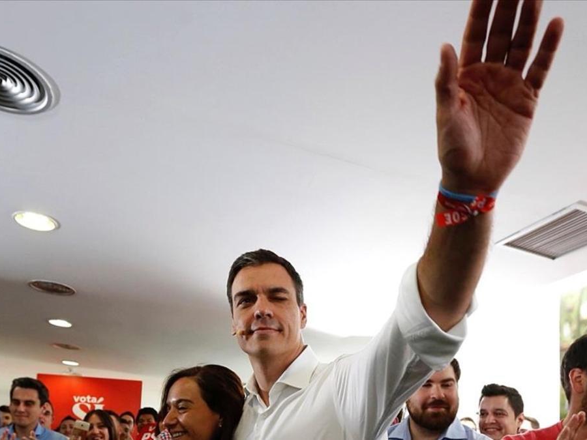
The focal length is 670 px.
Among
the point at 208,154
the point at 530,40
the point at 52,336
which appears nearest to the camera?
the point at 530,40

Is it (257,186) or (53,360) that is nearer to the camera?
(257,186)

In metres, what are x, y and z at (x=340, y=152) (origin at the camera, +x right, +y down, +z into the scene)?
(0.18, -0.25, 2.56)

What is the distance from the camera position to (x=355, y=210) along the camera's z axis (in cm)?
314

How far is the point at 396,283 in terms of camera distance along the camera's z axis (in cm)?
419

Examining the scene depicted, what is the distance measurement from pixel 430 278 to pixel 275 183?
7.07 ft

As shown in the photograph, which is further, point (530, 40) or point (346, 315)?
point (346, 315)

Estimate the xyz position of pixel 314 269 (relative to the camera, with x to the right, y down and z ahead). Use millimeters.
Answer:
(123, 298, 4065)

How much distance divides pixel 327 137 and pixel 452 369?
3.64 ft

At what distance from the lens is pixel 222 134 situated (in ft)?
8.23

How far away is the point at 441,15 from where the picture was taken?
1776 millimetres

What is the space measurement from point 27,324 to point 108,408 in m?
2.03

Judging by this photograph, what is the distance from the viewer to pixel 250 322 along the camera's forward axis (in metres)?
1.42

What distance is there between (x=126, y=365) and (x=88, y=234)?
19.8 feet

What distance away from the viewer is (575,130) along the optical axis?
2.28 metres

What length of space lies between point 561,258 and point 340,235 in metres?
1.16

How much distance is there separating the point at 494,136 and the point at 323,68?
129cm

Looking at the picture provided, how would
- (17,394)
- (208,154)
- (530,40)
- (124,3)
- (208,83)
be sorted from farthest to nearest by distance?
1. (17,394)
2. (208,154)
3. (208,83)
4. (124,3)
5. (530,40)

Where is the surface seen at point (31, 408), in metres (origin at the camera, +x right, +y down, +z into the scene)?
(-1.79, 1.29, 4.55)

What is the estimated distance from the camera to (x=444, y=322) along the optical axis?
2.69 ft

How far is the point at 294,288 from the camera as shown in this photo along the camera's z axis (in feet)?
4.96

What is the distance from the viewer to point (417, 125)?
232 cm

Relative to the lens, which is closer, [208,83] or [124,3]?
[124,3]
